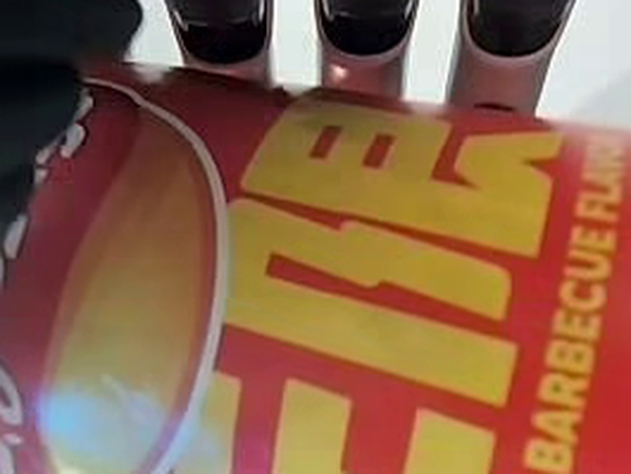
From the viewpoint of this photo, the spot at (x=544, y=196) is 3.4 inches away.
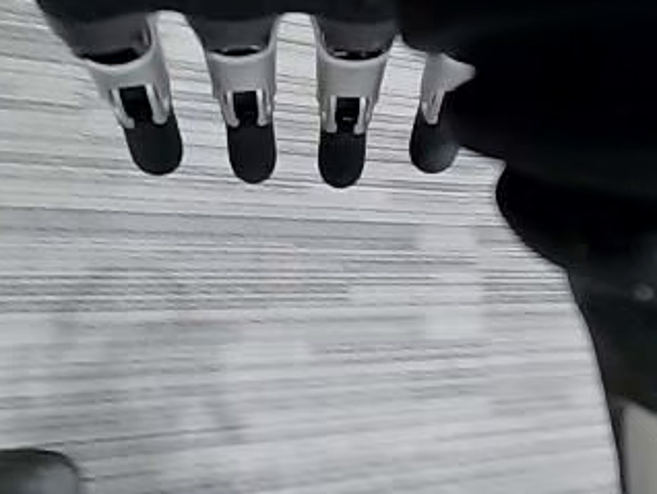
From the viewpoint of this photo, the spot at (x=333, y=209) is 27.7 inches away.
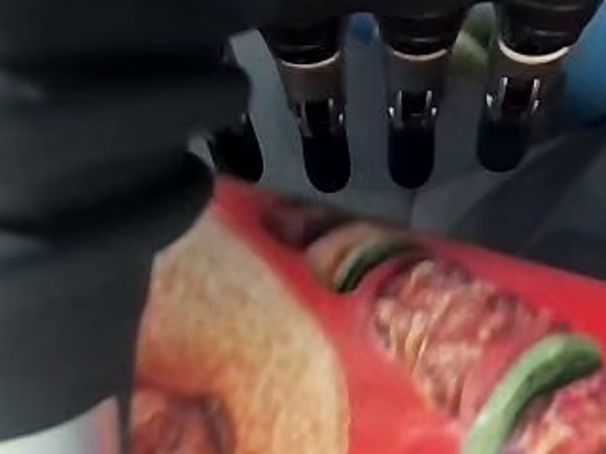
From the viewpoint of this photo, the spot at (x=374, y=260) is 3.9 inches away.
